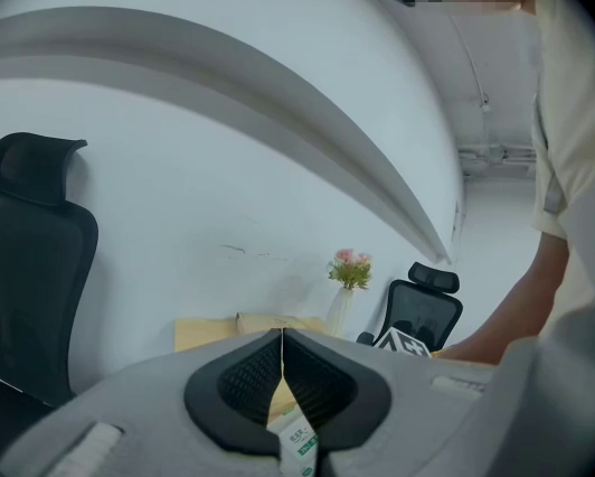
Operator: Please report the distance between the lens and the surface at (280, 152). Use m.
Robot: 0.537
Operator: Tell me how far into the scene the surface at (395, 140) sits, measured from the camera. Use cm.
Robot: 65.2
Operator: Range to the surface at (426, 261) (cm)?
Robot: 171.6
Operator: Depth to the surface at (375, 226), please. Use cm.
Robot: 91.7
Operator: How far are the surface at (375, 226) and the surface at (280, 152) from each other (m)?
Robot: 0.664
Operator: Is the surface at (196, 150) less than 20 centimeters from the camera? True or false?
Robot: false
